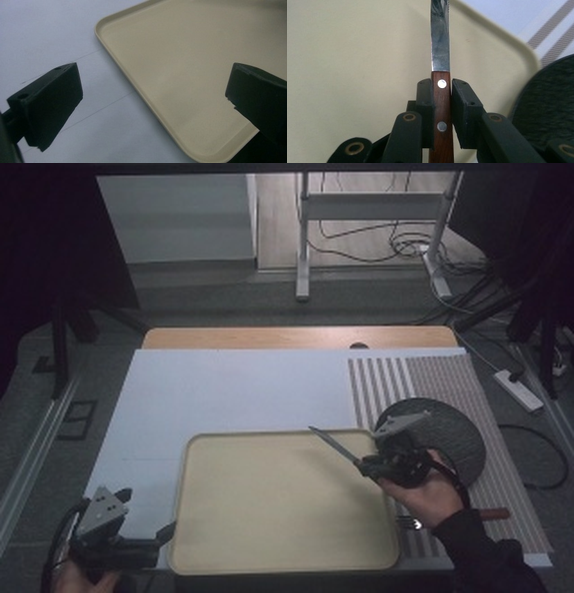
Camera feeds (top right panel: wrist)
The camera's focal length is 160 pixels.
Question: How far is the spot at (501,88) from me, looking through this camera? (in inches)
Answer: Depth: 6.5in.

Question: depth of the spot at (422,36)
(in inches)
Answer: Depth: 7.7in.

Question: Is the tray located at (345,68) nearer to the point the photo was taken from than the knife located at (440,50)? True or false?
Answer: False.

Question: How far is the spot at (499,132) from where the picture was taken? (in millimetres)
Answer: Estimated at 61mm.

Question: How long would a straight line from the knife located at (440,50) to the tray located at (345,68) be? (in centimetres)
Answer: About 13.5cm, straight-line.

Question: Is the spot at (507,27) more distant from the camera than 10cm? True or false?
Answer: True.

